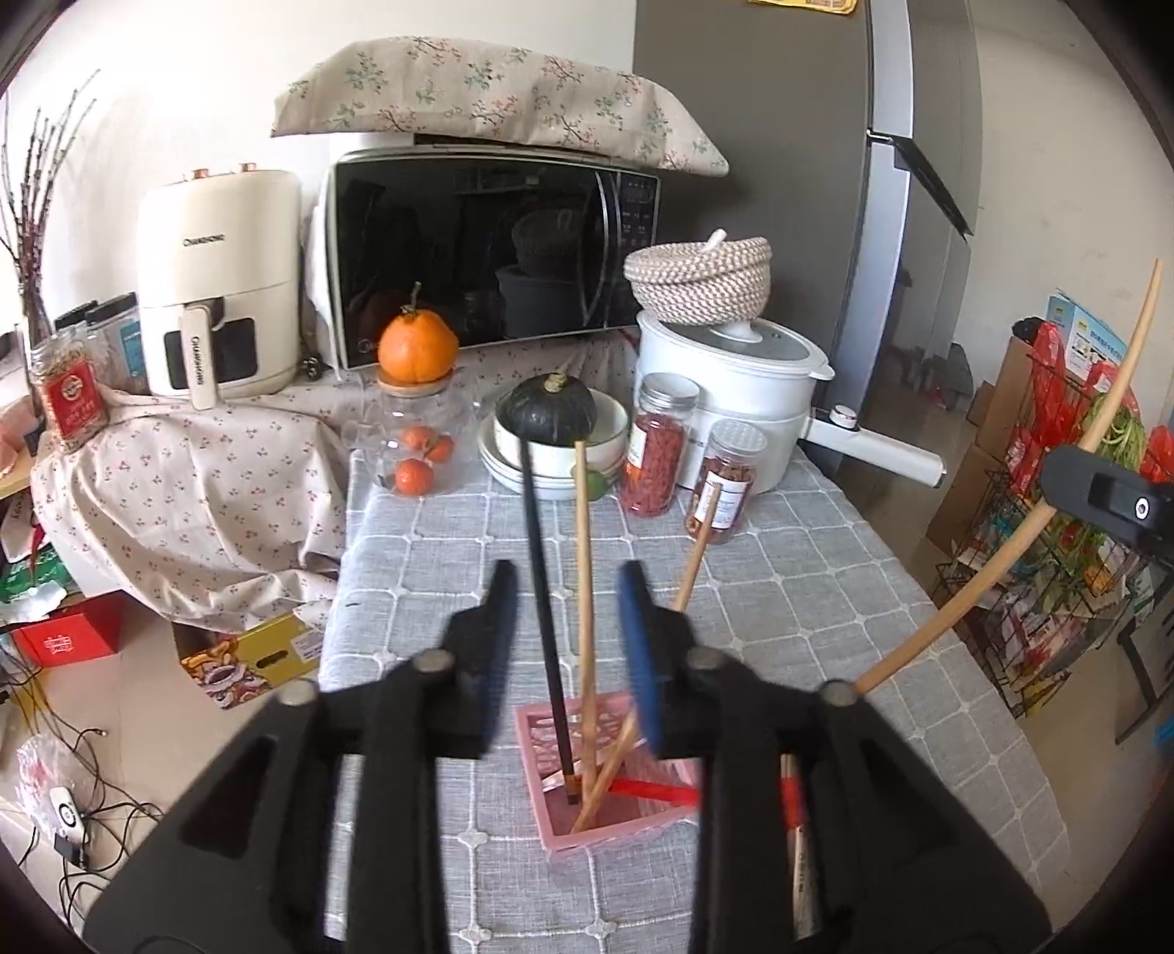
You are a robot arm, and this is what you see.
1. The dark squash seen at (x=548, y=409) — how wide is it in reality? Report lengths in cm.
10.7 centimetres
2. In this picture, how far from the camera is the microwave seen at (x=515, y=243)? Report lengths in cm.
50.8 centimetres
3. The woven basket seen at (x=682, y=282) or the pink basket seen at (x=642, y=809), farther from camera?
the woven basket
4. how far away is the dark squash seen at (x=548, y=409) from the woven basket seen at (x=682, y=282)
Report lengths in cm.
19.8 centimetres
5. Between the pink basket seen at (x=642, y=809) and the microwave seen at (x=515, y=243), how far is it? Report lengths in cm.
57.5 centimetres
